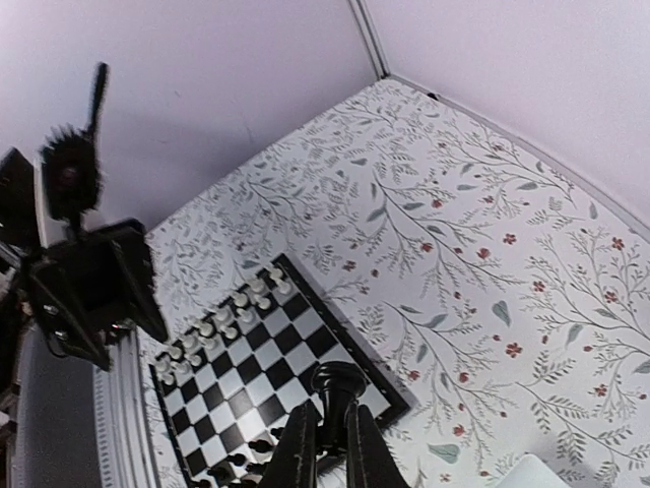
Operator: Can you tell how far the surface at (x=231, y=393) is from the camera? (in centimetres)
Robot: approx. 39.0 centimetres
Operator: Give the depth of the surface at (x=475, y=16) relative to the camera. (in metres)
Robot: approx. 0.402 metres
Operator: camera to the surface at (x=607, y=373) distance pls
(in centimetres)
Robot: approx. 25.1 centimetres
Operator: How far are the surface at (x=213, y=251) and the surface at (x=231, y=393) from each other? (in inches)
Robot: approx. 10.9 inches
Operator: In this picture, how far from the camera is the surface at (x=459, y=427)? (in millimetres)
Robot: approx. 291 millimetres
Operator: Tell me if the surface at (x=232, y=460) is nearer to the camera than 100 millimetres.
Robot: no
